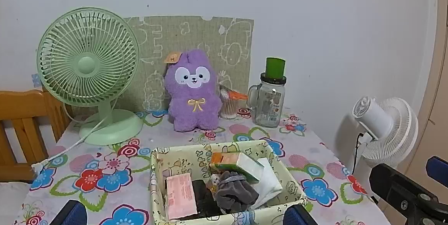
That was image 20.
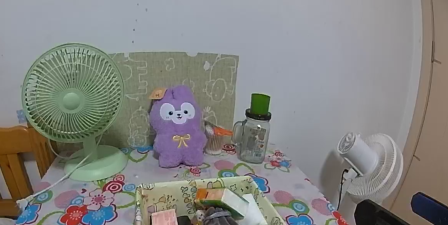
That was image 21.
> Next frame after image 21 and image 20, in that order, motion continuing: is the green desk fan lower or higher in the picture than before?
higher
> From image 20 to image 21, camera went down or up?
up
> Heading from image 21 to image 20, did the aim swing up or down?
down
